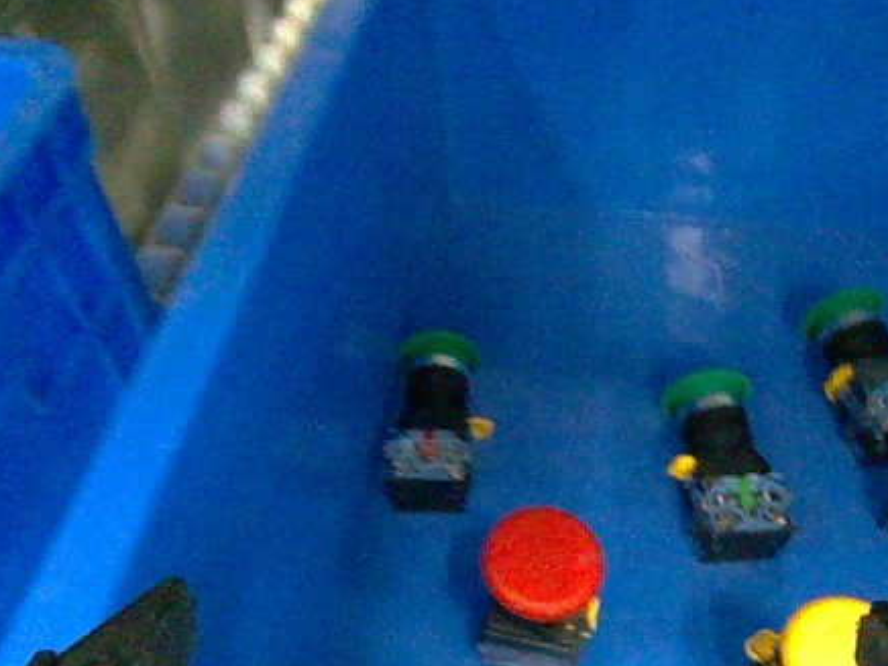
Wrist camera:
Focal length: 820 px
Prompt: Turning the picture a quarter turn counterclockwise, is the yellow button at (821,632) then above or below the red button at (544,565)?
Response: above

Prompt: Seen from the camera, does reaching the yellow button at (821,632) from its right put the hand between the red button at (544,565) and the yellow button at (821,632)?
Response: no

